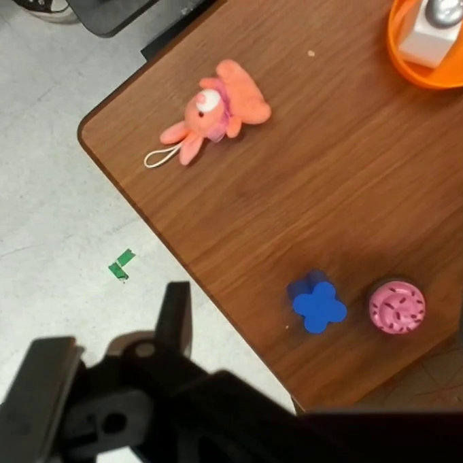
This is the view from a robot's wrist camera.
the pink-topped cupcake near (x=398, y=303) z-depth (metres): 0.38
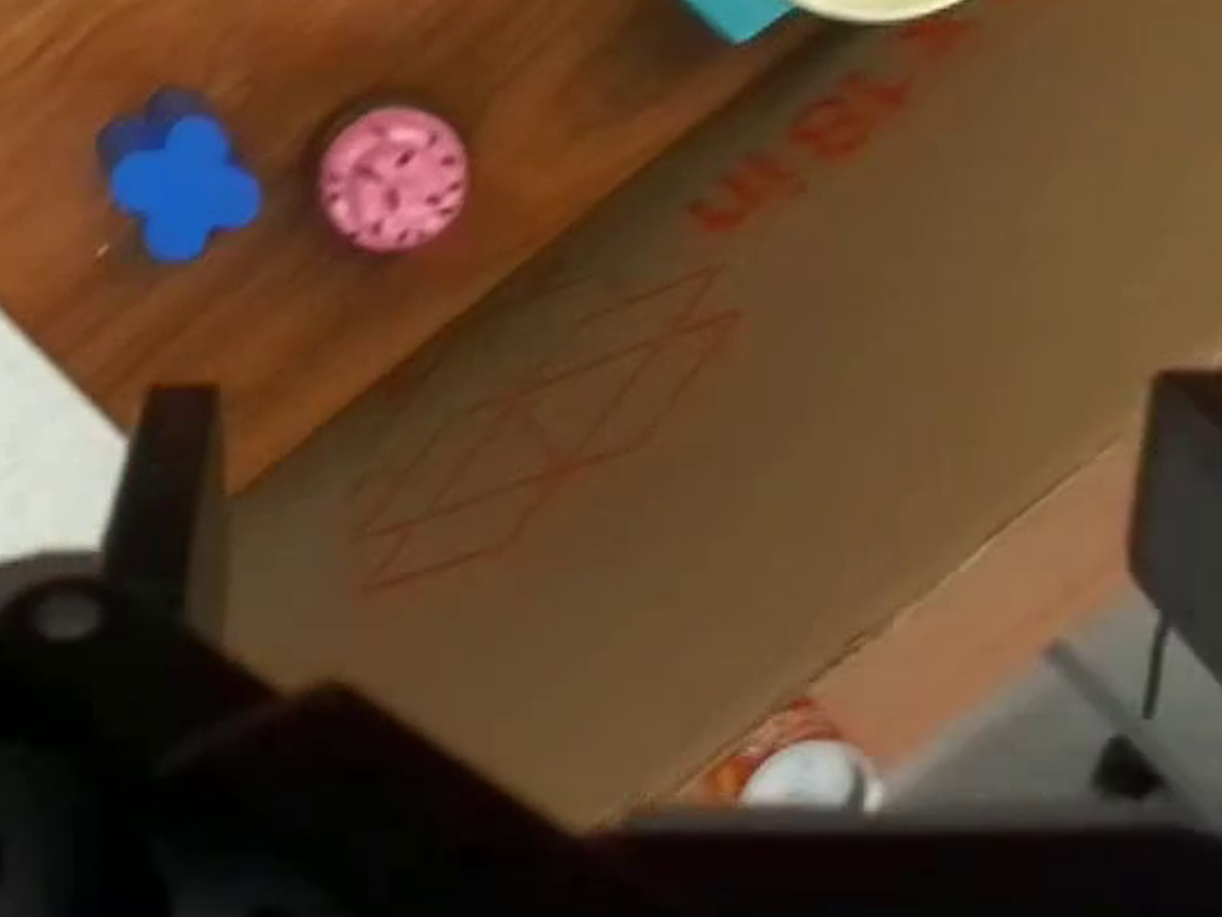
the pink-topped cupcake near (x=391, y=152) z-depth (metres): 0.48
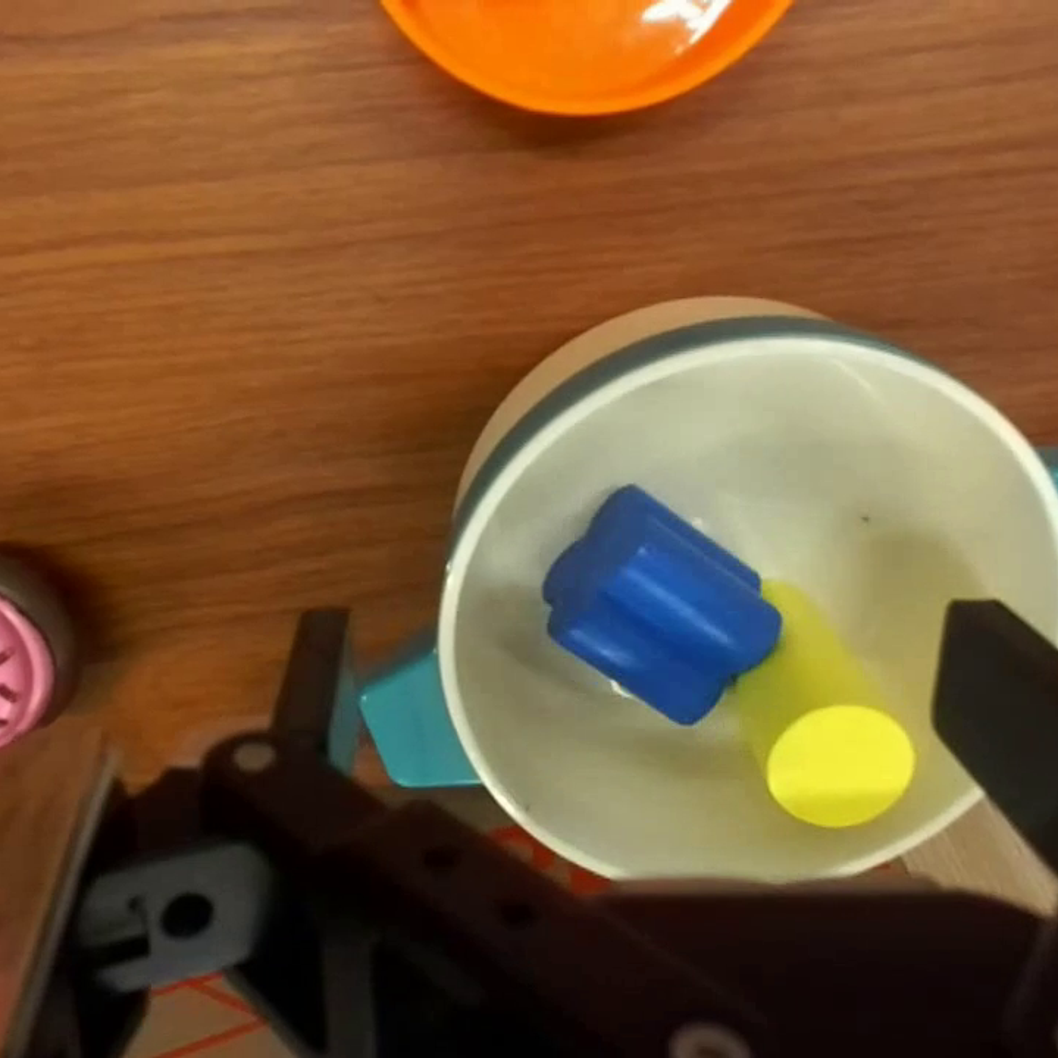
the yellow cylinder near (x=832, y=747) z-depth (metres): 0.21
